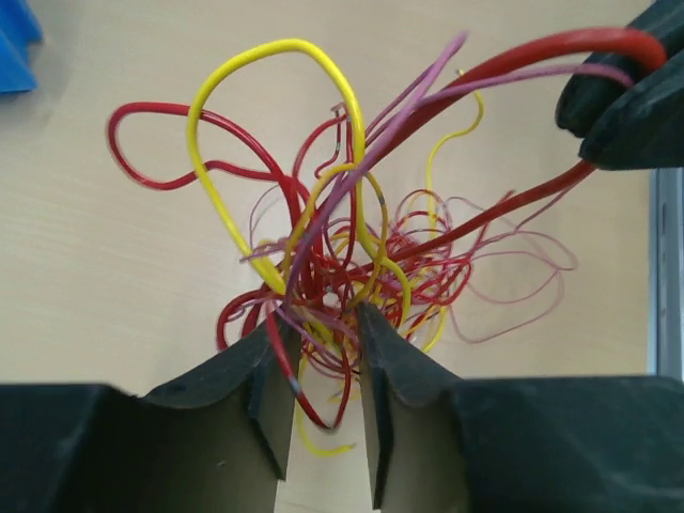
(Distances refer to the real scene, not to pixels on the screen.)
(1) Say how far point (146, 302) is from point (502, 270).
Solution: About 25 cm.
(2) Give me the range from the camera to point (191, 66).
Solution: About 31 cm.
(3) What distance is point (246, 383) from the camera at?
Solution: I'd say 8 cm.
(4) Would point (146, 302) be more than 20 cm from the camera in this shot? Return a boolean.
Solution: True
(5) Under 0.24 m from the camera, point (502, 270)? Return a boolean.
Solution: False
